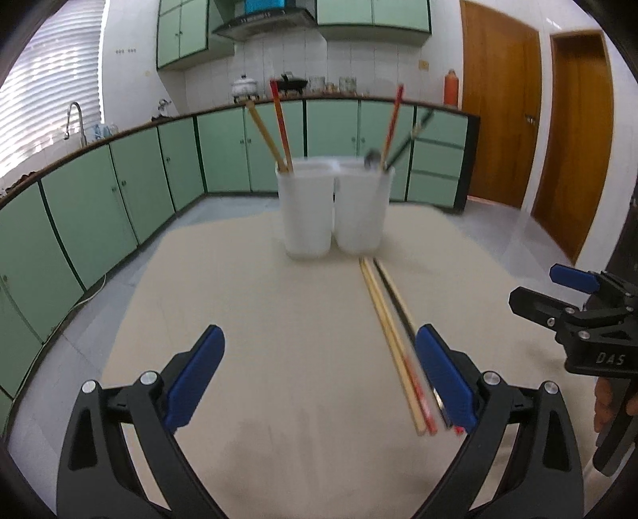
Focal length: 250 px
the depth at the spot at (424, 329) (metres)? Answer in a sentence. -> It's 0.11 m away.
the depth at the spot at (213, 91) (metres)? Answer in a sentence. -> It's 1.87 m away.
the depth at the counter seen at (259, 300) (metres)? Answer in a sentence. -> It's 0.28 m away.
the depth at the spot at (381, 70) (metres)? Answer in a sentence. -> It's 1.55 m away.
the depth at the spot at (492, 175) (metres)? Answer in a sentence. -> It's 1.82 m away.
